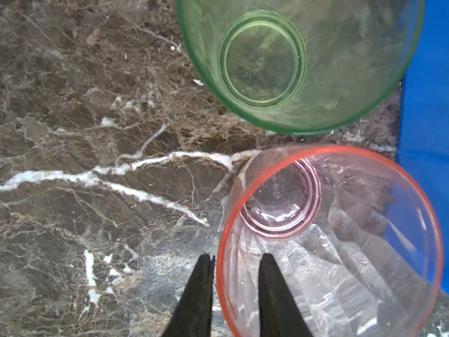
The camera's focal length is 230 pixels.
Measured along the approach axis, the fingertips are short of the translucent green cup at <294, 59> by 11 cm.
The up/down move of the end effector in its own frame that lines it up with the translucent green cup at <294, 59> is 6 cm up.
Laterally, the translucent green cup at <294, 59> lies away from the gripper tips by 4 cm to the right.
